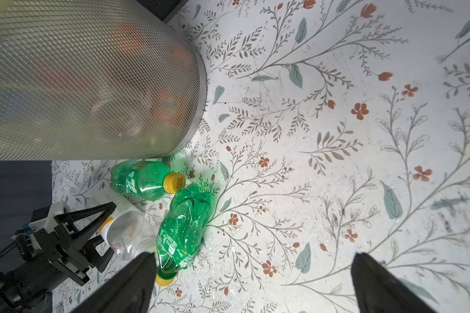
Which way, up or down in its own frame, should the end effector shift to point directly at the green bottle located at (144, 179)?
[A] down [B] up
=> [A] down
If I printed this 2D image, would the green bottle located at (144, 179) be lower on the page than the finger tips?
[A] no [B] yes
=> [A] no
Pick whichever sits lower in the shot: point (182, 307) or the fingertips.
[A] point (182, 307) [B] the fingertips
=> [A] point (182, 307)
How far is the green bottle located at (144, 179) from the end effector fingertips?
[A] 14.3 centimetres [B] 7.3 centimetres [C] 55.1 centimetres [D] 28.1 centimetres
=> [D] 28.1 centimetres
